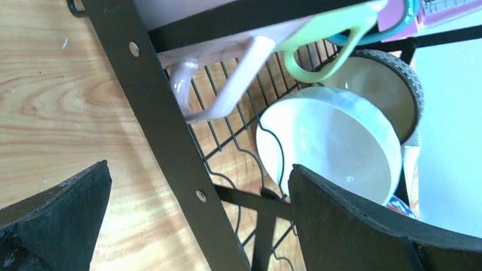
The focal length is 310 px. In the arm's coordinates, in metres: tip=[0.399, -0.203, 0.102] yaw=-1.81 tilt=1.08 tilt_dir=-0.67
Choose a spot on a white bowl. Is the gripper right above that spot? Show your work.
White bowl: pixel (333, 131)
Where the gripper would land: (118, 160)
Error right in the image ≈ 0.141 m
Error up in the image ≈ 0.023 m
Image right, in the arm's axes = (cos(yaw), sin(yaw)) = (cos(-1.81), sin(-1.81)) = (-0.237, -0.972)
Image up, in the arm's axes = (-sin(yaw), cos(yaw)) = (0.972, -0.237)
Move = error right * image right + error up * image up = 0.141 * (-0.237, -0.972) + 0.023 * (0.972, -0.237) = (-0.011, -0.143) m
Target = tip + move = (0.399, -0.203) + (-0.011, -0.143) = (0.388, -0.346) m
Length of the move = sqrt((-0.011)^2 + (-0.143)^2) = 0.143 m
Lined up (within 0.02 m)? 0.143 >= 0.02, so no
